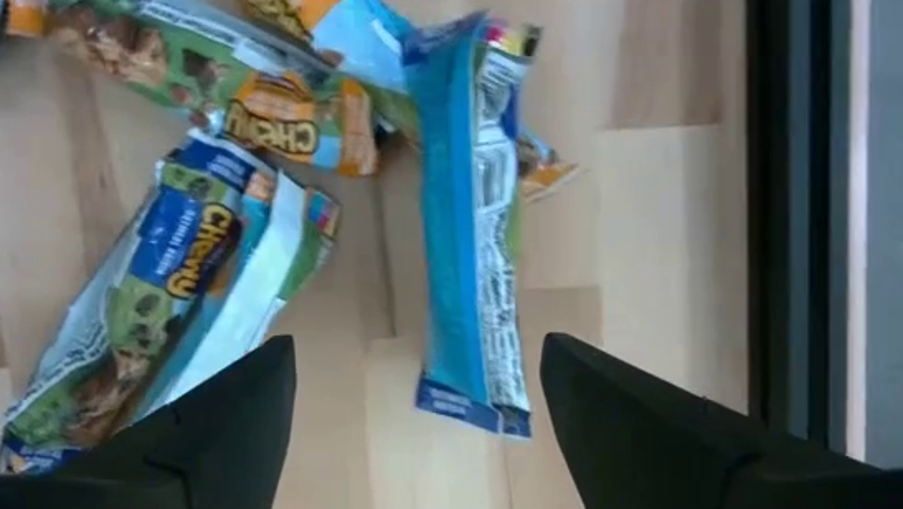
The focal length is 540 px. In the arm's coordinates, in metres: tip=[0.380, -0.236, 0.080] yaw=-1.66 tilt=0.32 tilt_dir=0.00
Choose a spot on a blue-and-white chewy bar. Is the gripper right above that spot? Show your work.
Blue-and-white chewy bar: at (177, 308)
Going straight down, the gripper lands at: (416, 312)
Error right in the picture ≈ -0.079 m
Error up in the picture ≈ 0.003 m
Picture right, in the arm's axes = (cos(yaw), sin(yaw)) = (cos(-1.66), sin(-1.66)) = (-0.089, -0.996)
Picture up, in the arm's axes = (-sin(yaw), cos(yaw)) = (0.996, -0.089)
Move = error right × picture right + error up × picture up = -0.079 × (-0.089, -0.996) + 0.003 × (0.996, -0.089) = (0.010, 0.078) m
New position = tip + move = (0.380, -0.236) + (0.010, 0.078) = (0.390, -0.158) m
Length of the move = √(0.010² + 0.078²) = 0.079 m
Lined up (within 0.02 m)? 0.079 ≥ 0.02, so no
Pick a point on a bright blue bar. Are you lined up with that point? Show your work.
Bright blue bar: at (469, 225)
Going straight down, the gripper lands at: (416, 312)
Error right in the picture ≈ 0.012 m
Error up in the picture ≈ 0.029 m
Picture right, in the arm's axes = (cos(yaw), sin(yaw)) = (cos(-1.66), sin(-1.66)) = (-0.089, -0.996)
Picture up, in the arm's axes = (-sin(yaw), cos(yaw)) = (0.996, -0.089)
Move = error right × picture right + error up × picture up = 0.012 × (-0.089, -0.996) + 0.029 × (0.996, -0.089) = (0.028, -0.015) m
New position = tip + move = (0.380, -0.236) + (0.028, -0.015) = (0.408, -0.251) m
Length of the move = √(0.028² + (-0.015)²) = 0.032 m
Lined up (within 0.02 m)? 0.032 ≥ 0.02, so no
